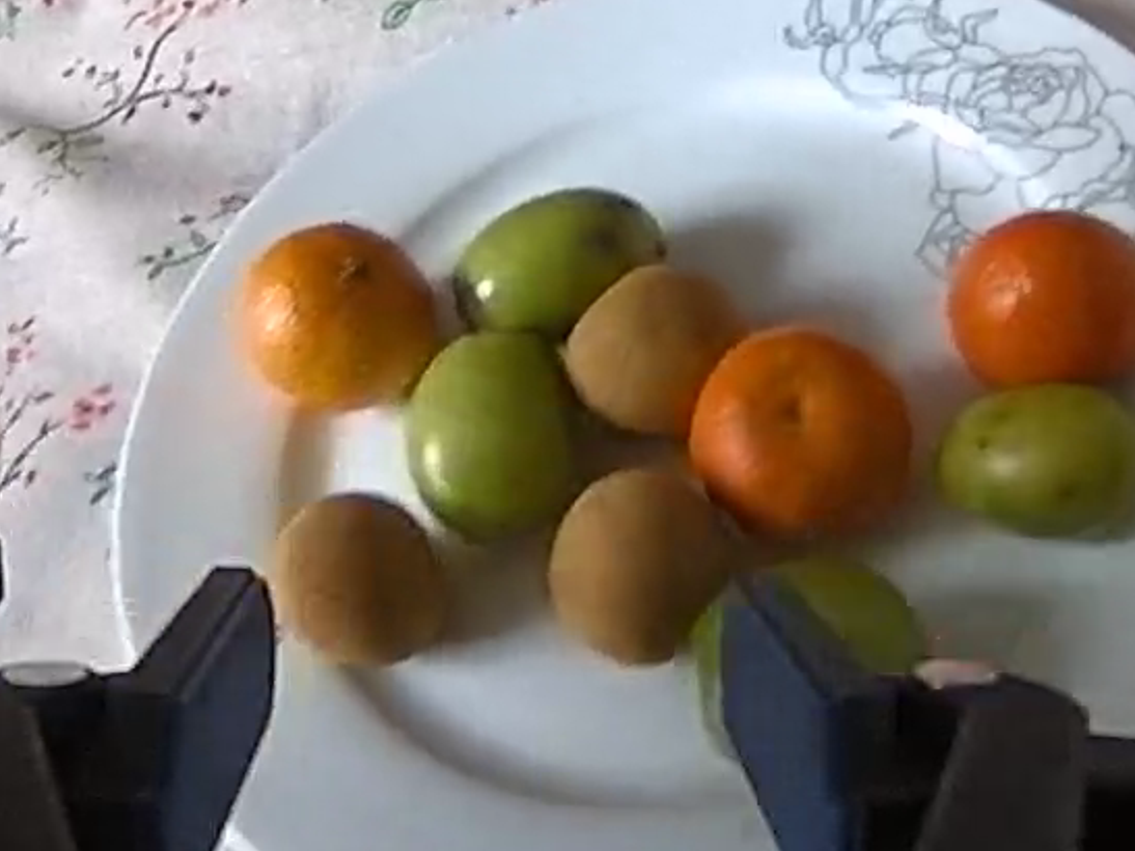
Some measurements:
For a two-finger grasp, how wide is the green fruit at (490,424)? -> 2.7 centimeters
